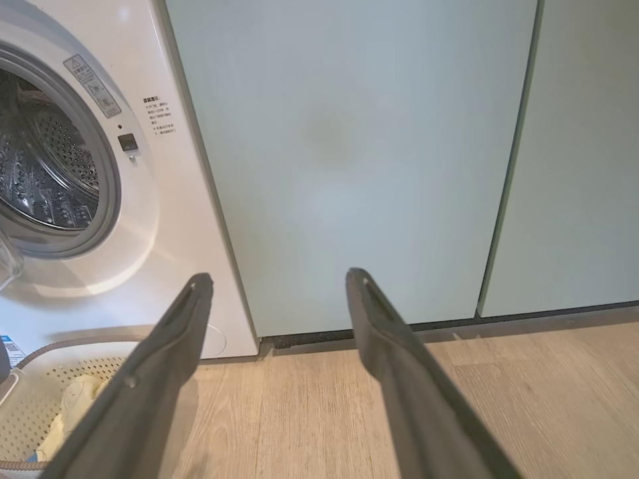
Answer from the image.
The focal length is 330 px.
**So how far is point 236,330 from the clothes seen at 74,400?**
0.310 m

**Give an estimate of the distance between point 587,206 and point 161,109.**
0.637 m

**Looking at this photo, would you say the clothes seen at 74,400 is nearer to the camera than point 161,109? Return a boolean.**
false

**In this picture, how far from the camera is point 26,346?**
0.619 m

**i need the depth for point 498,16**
0.384 m

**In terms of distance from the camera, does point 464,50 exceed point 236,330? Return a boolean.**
false

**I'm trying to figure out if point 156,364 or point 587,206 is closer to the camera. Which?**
point 156,364

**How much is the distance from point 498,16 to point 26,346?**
0.996 m

